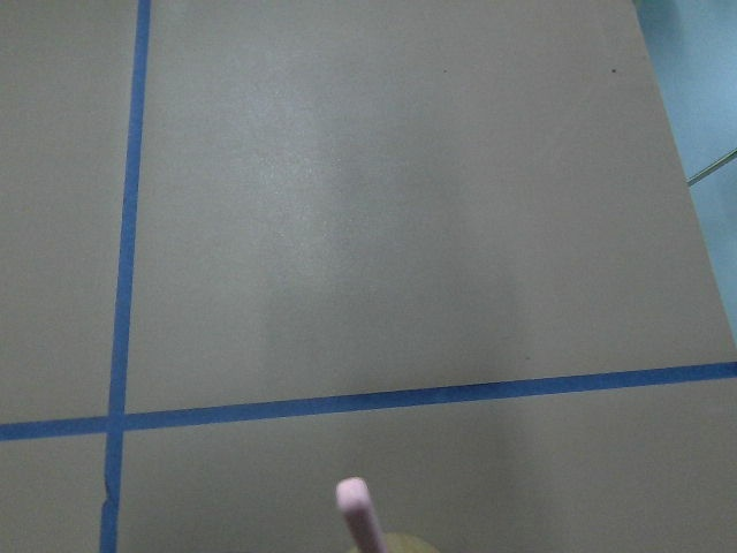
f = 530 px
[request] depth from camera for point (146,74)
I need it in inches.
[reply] The depth is 16.0 in.
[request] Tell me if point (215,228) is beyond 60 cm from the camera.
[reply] No.
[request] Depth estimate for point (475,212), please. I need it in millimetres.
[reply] Close to 379 mm.
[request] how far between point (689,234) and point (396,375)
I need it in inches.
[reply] My estimate is 9.2 in.
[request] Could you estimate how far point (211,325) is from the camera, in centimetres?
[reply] It's about 34.8 cm away.
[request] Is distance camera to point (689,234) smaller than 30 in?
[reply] Yes.
